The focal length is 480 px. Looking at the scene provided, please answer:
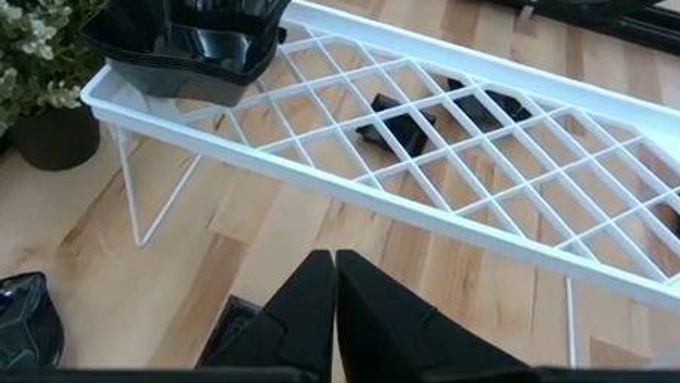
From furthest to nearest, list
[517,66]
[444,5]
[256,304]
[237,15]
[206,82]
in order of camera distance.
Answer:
[444,5] > [256,304] > [517,66] > [237,15] > [206,82]

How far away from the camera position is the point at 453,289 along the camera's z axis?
384mm

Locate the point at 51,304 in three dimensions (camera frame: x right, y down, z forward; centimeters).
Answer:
(-18.9, 7.4, 29.7)

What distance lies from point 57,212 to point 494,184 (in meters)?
0.376

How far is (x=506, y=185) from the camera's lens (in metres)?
0.459

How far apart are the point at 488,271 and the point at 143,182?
0.291m

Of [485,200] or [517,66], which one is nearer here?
[485,200]

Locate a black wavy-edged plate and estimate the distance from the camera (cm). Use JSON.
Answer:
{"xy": [191, 21], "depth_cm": 27.5}

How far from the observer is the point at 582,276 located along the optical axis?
23.6cm

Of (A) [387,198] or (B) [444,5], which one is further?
(B) [444,5]

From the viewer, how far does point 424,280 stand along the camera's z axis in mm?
384

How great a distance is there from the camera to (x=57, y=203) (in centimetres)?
36.0

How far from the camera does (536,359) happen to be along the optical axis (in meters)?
0.362

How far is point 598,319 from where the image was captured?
0.393 m

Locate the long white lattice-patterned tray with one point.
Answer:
(587, 240)

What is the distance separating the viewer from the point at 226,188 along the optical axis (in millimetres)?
400

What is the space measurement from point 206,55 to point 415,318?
0.796 feet

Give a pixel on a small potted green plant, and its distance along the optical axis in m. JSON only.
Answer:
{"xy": [6, 21], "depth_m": 0.237}

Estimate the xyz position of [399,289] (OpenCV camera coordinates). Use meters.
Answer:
(0.010, 0.017, 0.086)

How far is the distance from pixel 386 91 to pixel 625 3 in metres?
0.347
